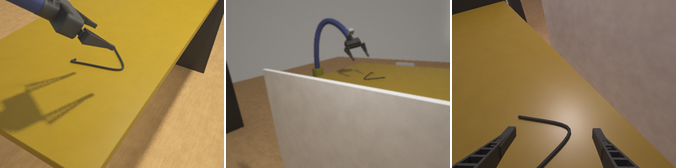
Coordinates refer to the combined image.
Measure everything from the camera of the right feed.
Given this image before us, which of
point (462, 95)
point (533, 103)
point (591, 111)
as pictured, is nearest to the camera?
point (591, 111)

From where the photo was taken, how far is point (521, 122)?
31.3 centimetres

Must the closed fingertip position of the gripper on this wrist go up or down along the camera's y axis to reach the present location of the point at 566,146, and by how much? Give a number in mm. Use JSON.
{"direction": "down", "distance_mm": 67}

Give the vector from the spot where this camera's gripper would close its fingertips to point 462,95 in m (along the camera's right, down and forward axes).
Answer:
(-0.291, -0.024, 0.237)

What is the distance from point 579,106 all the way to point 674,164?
0.708 m

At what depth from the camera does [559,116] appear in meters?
0.311

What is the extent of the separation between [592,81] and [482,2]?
1042mm

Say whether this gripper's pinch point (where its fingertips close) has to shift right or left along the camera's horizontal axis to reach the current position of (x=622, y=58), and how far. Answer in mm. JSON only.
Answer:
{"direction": "right", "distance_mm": 305}

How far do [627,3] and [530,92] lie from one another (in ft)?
1.630

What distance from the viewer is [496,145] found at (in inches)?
4.58

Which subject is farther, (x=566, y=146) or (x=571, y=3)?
(x=571, y=3)

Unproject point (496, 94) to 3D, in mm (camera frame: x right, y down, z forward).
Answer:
(-197, 29, 384)

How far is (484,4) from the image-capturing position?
3.378 feet

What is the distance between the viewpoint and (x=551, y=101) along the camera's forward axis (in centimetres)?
34.3

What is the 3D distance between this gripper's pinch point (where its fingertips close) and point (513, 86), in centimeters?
28.1

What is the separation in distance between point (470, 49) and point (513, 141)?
1.652ft

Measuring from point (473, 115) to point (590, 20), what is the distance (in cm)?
71.1

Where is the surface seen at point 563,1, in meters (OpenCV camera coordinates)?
(-0.004, -0.564, 0.907)

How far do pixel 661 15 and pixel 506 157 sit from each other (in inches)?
23.22

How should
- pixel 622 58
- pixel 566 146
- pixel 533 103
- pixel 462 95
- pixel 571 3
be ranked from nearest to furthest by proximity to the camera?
pixel 566 146 → pixel 533 103 → pixel 462 95 → pixel 622 58 → pixel 571 3

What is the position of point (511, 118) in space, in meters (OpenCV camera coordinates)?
(-0.127, 0.084, 0.323)

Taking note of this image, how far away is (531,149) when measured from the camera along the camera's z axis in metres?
0.269

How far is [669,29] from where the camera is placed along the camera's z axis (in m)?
0.427

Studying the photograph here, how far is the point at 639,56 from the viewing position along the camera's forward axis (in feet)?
1.868

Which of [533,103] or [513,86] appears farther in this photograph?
[513,86]

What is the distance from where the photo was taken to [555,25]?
119.8cm
